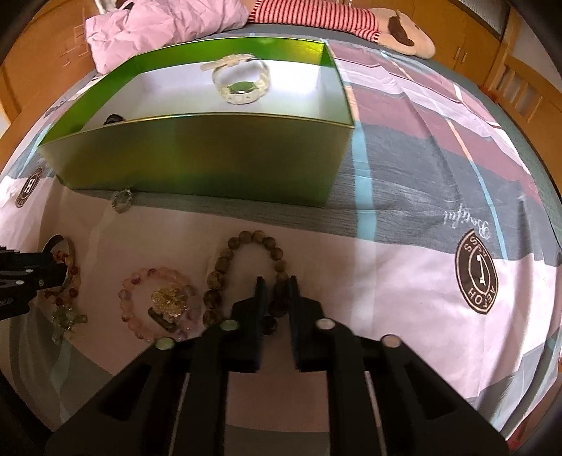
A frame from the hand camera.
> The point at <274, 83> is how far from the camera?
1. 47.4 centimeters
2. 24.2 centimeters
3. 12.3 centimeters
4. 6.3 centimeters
2
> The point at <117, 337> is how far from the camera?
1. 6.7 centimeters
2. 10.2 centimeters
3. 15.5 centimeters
2
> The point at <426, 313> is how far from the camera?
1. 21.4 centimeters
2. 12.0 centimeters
2
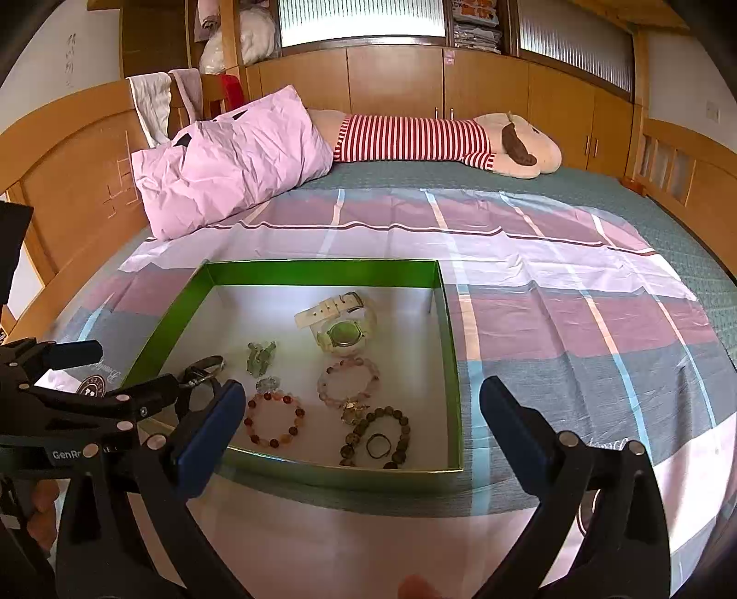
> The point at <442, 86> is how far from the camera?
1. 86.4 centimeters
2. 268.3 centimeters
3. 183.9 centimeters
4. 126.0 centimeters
1
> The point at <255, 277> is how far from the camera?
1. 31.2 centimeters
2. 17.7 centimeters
1
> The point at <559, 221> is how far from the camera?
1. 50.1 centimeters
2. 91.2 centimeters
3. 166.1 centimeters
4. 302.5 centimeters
1
